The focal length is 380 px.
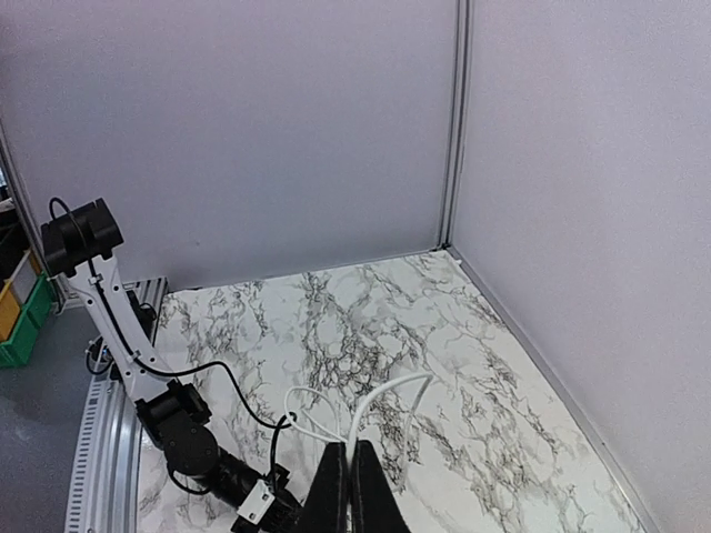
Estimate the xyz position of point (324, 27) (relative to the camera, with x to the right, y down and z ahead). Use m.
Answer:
(-0.043, -0.471, 0.664)

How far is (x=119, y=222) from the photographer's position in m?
0.775

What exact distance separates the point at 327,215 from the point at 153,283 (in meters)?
0.459

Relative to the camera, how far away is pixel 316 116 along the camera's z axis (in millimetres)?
767

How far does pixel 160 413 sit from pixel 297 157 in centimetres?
59.4

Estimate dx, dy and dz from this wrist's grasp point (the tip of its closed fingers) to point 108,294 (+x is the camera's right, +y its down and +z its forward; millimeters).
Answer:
(-258, -18, 266)

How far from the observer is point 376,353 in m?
0.681

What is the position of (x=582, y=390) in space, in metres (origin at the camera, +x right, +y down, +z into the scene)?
(0.406, 0.217, 0.550)

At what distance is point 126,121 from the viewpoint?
0.662 meters

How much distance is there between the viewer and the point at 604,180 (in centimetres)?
46.0

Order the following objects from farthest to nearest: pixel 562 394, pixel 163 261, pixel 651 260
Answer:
1. pixel 163 261
2. pixel 562 394
3. pixel 651 260

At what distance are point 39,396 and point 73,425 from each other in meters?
0.133

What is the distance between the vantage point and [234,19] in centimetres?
61.5

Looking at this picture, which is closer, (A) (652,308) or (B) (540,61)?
(A) (652,308)

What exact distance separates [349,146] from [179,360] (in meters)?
0.570

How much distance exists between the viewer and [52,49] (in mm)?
526

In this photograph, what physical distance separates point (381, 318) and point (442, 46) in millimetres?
607

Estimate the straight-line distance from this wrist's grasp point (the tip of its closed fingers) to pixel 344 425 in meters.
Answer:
0.505

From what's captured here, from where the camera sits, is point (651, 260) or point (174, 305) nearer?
point (651, 260)

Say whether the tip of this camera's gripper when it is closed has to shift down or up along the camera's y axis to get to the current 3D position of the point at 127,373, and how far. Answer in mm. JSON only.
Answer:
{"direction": "down", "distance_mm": 73}

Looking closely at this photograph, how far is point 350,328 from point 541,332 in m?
0.373

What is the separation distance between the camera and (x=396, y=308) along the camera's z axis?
30.83 inches

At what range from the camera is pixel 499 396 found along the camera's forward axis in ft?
1.934

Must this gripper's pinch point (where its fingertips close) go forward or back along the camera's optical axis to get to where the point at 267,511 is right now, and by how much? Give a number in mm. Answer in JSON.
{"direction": "forward", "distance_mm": 216}

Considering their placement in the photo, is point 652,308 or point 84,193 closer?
point 652,308

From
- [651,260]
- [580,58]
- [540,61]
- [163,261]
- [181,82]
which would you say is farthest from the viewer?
[163,261]

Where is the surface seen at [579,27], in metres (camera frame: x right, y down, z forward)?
(0.348, -0.354, 0.424)
